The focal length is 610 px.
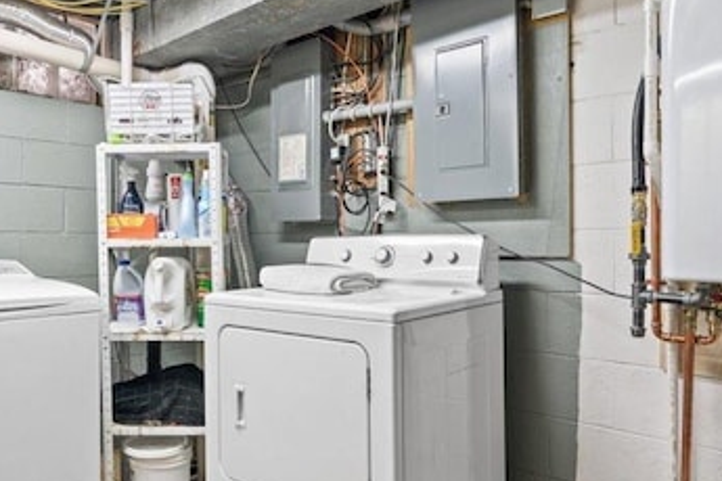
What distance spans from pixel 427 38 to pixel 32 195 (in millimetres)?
1938

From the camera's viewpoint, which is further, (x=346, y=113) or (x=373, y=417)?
(x=346, y=113)

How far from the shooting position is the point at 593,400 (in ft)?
7.33

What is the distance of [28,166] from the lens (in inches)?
107

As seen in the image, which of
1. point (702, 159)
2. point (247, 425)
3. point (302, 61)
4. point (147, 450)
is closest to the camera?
point (702, 159)

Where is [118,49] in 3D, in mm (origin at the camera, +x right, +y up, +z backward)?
(-1250, 982, -2963)

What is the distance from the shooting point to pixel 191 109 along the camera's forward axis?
2610 millimetres

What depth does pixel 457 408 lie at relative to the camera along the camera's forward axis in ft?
6.45

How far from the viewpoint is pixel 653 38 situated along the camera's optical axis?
1.84 meters

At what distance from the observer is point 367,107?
2.71 m

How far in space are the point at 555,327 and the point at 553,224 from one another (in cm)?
36

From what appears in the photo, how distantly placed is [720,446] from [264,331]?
141 centimetres

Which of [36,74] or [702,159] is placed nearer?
[702,159]

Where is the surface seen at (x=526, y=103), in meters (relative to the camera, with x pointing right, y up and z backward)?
(0.58, 0.50, -2.33)

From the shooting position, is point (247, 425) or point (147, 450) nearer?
point (247, 425)

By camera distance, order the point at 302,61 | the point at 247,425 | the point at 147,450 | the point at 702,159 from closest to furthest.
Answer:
the point at 702,159 → the point at 247,425 → the point at 147,450 → the point at 302,61

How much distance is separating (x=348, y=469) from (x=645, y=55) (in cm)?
147

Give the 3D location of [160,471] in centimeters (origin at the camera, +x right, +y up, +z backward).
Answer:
(-84, -96, -244)

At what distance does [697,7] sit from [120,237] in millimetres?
2105

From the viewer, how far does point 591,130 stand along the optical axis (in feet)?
7.31

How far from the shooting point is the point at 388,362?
1.69 metres

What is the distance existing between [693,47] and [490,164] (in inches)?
30.4

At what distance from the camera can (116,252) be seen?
266cm
